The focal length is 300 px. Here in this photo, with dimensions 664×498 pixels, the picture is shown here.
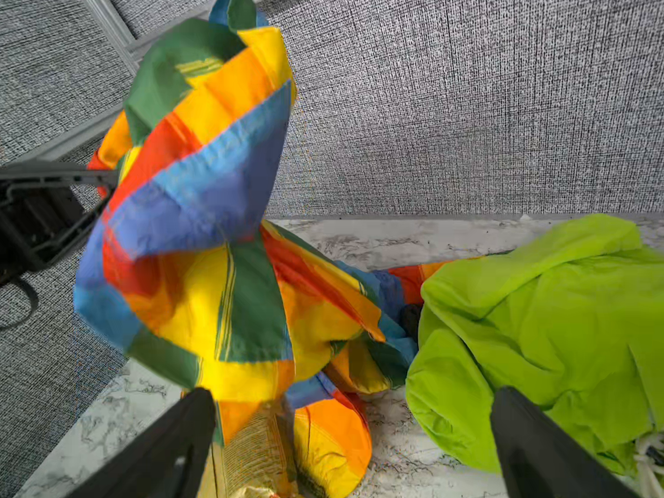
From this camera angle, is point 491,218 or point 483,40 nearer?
point 483,40

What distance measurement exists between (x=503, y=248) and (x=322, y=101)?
1.501 feet

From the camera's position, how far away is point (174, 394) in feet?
1.975

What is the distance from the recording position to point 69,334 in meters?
0.696

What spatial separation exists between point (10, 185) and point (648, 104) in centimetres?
70.1

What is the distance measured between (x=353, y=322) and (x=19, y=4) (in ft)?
2.749

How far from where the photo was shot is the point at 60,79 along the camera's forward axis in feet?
2.128

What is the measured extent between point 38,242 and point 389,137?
56.0cm

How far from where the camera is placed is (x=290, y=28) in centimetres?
56.0

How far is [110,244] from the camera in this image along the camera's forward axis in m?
0.164

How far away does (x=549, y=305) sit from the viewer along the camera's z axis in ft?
0.942

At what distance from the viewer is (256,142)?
169mm

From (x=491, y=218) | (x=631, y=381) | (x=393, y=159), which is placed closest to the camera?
(x=631, y=381)

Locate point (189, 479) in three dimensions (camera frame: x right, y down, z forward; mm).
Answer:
(-38, 58, 87)

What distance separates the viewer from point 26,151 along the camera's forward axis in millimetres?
621

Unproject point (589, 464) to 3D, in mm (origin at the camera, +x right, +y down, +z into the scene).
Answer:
(56, 44, 64)

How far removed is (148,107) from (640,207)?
27.66 inches

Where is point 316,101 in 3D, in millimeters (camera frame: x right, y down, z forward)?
(-31, -300, 642)

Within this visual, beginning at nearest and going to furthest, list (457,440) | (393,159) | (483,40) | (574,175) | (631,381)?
1. (631,381)
2. (457,440)
3. (483,40)
4. (574,175)
5. (393,159)

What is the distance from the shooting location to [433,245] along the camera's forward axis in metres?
0.594

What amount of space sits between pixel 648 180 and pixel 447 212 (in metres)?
0.333

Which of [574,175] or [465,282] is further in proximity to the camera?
[574,175]

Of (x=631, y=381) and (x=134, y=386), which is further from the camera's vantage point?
(x=134, y=386)
